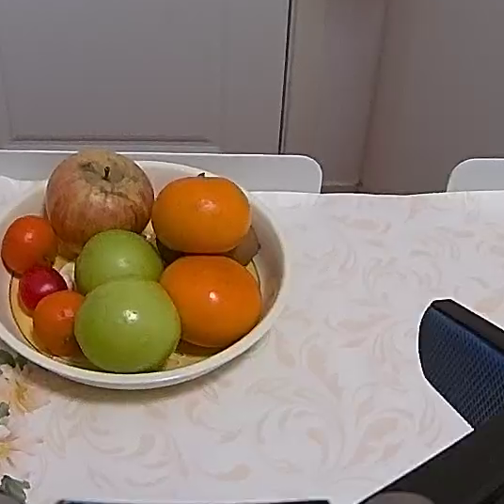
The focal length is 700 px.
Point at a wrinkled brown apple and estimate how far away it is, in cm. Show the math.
Position in the image: (96, 192)
Opposite edges: (46, 215), (149, 178)
Size in the image = √((149 - 46)² + (215 - 178)²) = 109 px
True size ≈ 7.2 cm
Depth = focal length · true size / size in the image = 700 · 7.2 / 109 = 46.2 cm
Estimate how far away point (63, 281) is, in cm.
42.5
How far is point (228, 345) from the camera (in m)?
0.39
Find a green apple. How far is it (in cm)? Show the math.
Position in the image: (127, 327)
Opposite edges: (74, 325), (180, 325)
Size in the image = 180 - 74 = 106 px
True size ≈ 5.5 cm
Depth = focal length · true size / size in the image = 700 · 5.5 / 106 = 36.3 cm
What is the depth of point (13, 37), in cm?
141.8
